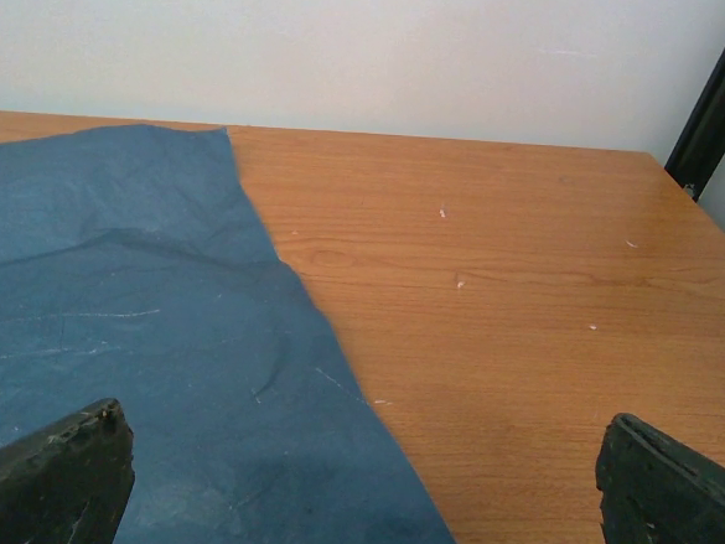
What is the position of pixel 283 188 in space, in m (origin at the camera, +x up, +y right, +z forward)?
(0.063, -0.060, 0.363)

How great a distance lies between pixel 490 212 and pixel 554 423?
175 millimetres

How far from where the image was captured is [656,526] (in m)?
0.077

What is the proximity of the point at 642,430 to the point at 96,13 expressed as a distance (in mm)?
489

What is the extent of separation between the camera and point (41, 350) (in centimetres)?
23.3

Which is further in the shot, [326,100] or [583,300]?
[326,100]

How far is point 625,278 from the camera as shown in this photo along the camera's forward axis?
30.7cm

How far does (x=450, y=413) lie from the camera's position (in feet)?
0.731

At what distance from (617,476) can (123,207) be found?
0.326 meters

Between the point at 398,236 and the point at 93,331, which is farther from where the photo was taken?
the point at 398,236

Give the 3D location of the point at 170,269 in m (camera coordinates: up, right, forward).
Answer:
(0.002, -0.112, 0.281)

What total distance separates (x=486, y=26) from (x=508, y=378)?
11.91 inches

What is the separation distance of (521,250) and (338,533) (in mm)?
214

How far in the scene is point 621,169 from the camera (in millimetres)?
425

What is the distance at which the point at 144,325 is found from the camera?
248mm

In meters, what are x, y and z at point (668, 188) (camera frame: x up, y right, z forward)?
(0.070, 0.256, 0.402)

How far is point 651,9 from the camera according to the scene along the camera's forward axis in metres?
0.385

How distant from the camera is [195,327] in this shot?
0.812 feet

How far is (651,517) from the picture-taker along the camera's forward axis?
7.7 centimetres

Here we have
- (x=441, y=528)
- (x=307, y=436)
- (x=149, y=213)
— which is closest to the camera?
(x=441, y=528)

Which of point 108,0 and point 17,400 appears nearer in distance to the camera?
point 17,400

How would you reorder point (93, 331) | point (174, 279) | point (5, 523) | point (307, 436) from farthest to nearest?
point (174, 279) > point (93, 331) > point (307, 436) > point (5, 523)

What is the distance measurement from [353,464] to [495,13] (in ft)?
1.201
